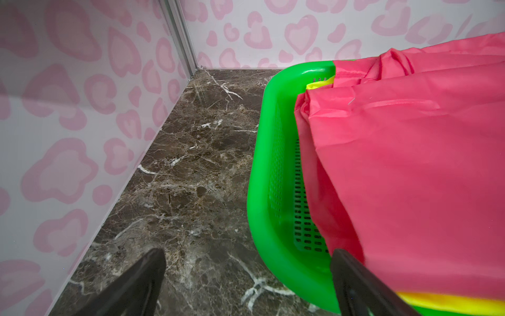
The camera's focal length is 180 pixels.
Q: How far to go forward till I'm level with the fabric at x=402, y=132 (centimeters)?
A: The fabric at x=402, y=132: 9 centimeters.
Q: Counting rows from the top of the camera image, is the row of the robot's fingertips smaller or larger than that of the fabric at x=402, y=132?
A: The row number is larger for the robot's fingertips.
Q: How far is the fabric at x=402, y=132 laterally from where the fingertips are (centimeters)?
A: Close to 14 centimeters right.
